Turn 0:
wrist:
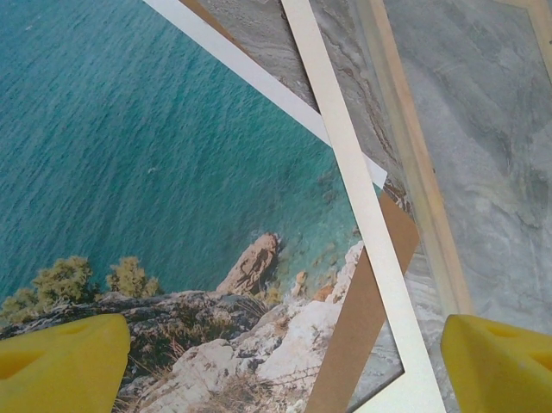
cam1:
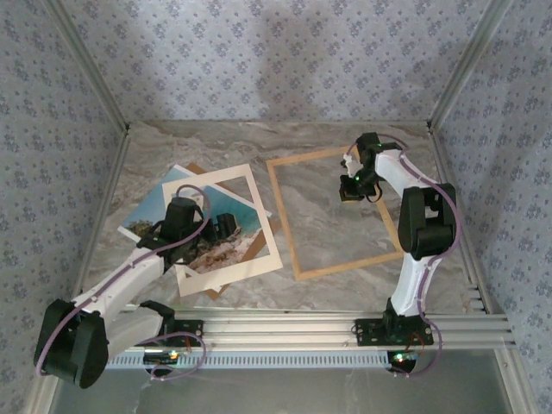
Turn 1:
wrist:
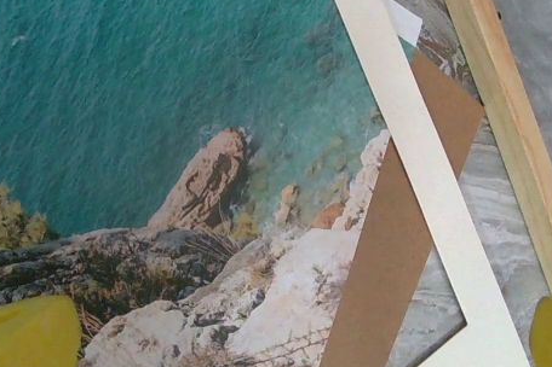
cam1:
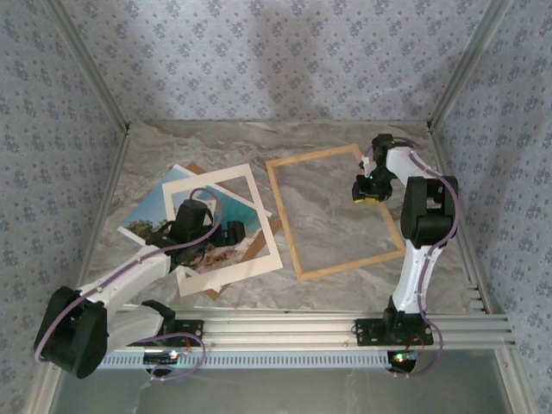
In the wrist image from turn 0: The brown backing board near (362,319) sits 0.140 m from the gripper's fingertips.
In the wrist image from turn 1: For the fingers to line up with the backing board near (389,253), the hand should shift 0.035 m right.
